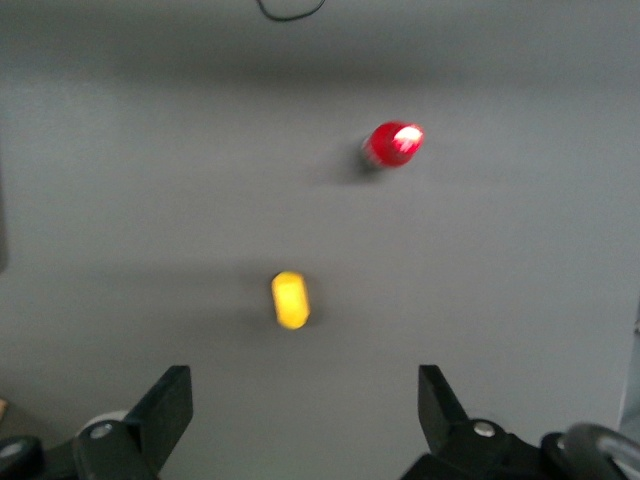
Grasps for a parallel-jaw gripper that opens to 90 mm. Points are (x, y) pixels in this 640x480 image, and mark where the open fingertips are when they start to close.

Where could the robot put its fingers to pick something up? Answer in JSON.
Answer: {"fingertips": [[372, 120], [429, 163]]}

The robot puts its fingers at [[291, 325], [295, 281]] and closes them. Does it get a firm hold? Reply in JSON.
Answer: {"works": false, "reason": "finger_hits_object"}

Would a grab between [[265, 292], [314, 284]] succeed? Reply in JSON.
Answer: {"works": true}

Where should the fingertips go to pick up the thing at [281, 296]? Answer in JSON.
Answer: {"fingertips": [[271, 301], [313, 294]]}

